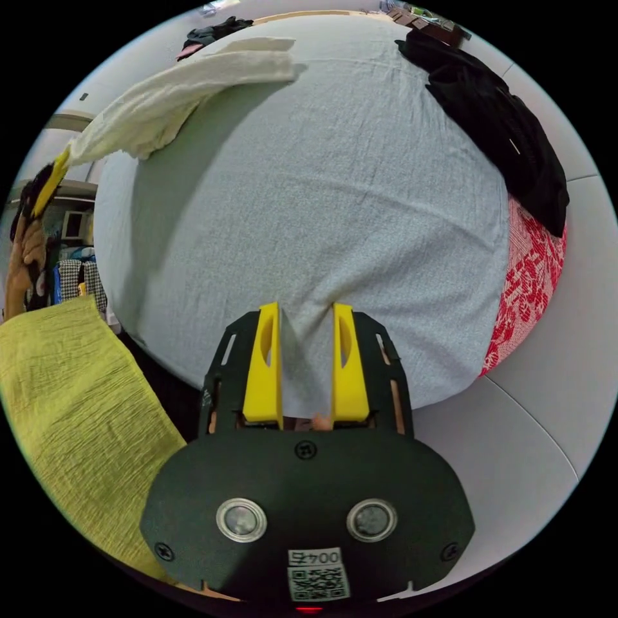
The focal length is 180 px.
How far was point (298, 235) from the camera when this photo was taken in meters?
0.239

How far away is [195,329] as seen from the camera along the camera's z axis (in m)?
0.295

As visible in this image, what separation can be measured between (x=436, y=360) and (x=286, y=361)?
0.808ft

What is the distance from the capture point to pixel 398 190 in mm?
203

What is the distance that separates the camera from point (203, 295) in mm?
279

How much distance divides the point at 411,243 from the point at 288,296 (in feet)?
0.629

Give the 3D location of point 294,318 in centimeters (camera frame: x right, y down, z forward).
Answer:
(-2.3, 0.7, 26.3)

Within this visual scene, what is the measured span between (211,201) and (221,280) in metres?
0.142

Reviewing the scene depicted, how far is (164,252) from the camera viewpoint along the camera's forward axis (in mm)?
276

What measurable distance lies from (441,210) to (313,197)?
194 mm

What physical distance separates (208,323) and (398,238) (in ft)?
1.094

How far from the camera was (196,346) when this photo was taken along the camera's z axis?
0.302 m

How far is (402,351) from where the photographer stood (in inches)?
9.79

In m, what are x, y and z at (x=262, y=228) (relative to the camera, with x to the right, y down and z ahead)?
(-0.070, -0.126, 0.244)

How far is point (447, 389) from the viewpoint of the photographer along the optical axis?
9.74 inches

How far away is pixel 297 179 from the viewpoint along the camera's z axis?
0.727 ft

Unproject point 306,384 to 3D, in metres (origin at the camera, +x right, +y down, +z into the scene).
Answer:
(-0.006, 0.117, 0.282)

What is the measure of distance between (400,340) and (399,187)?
22.8cm
